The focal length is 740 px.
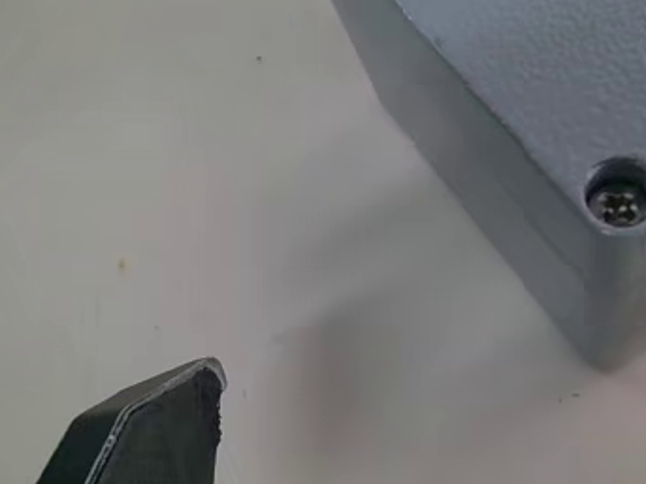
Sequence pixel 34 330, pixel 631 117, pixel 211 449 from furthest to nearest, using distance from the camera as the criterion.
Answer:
pixel 34 330, pixel 211 449, pixel 631 117

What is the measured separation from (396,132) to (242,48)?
4.0 centimetres

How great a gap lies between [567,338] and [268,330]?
52mm

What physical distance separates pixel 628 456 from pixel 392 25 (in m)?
0.072

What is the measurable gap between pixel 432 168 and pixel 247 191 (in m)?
0.036

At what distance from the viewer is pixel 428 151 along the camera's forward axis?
5.07 inches

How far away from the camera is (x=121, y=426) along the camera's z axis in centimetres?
7.6

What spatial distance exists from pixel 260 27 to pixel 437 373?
8.5cm

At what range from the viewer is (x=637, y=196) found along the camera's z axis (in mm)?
70

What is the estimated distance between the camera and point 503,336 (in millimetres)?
121

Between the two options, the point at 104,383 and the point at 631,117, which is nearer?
the point at 631,117

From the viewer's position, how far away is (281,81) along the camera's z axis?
0.154 meters

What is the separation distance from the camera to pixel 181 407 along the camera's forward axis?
0.092 m

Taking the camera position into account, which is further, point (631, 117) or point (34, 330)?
point (34, 330)

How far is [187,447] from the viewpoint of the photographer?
93mm

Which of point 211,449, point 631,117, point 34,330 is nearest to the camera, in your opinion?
point 631,117

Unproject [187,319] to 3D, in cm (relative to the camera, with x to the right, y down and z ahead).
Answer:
(-2.4, 1.4, 13.7)

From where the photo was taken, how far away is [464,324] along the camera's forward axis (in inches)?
4.87

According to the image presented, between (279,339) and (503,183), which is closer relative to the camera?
(503,183)

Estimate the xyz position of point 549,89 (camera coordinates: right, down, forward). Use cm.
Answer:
(2.3, -1.6, 7.4)

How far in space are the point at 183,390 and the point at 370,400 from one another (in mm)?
39

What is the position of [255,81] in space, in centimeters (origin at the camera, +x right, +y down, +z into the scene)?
(-1.4, -3.3, 15.6)

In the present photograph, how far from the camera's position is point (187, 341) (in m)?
0.135
